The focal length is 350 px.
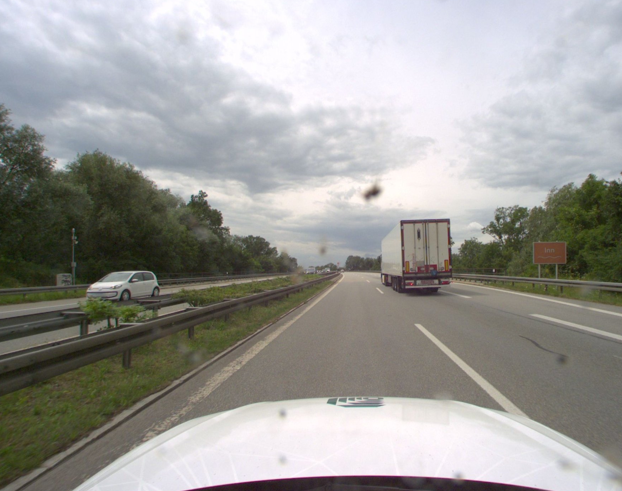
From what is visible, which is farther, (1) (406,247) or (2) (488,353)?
(1) (406,247)

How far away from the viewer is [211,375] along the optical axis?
541cm

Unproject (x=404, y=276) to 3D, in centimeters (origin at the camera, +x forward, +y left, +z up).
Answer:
(1708, -484, -160)

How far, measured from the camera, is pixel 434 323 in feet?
30.8

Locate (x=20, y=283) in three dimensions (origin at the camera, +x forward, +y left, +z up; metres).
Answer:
(27.41, 20.56, -2.82)

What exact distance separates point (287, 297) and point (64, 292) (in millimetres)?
14853

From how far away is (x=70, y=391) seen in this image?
4.42 m

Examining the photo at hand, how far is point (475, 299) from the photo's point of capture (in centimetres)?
1536

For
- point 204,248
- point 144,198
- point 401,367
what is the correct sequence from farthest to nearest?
point 204,248 > point 144,198 > point 401,367

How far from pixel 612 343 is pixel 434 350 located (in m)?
3.54

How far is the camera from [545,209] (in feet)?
143

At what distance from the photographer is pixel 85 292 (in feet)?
80.2

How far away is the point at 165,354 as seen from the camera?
602cm

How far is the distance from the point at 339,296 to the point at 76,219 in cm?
2804

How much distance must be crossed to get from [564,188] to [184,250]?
47991 mm

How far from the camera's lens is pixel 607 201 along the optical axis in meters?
17.9

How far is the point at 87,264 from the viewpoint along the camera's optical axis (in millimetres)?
34944

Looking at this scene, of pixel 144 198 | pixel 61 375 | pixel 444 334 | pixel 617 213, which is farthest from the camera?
pixel 144 198

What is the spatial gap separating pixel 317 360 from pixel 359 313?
639cm

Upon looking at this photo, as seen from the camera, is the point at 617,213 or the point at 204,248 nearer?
the point at 617,213

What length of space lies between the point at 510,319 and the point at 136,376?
9300 mm

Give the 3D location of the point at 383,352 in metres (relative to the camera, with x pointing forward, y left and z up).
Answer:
(6.28, -1.39, -1.99)

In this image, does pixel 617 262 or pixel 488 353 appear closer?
pixel 488 353
